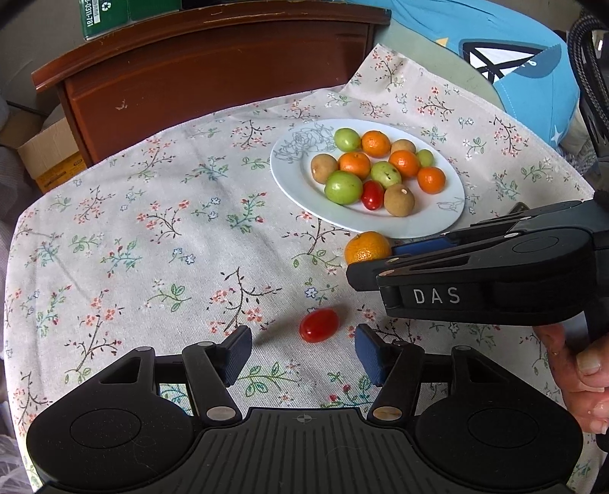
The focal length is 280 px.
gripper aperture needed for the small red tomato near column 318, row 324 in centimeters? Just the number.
2.7
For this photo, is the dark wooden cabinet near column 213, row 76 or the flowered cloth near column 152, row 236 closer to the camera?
flowered cloth
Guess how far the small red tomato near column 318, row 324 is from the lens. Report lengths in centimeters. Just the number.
17.0
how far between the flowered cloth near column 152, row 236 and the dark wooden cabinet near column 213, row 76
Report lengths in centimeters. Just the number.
22.2
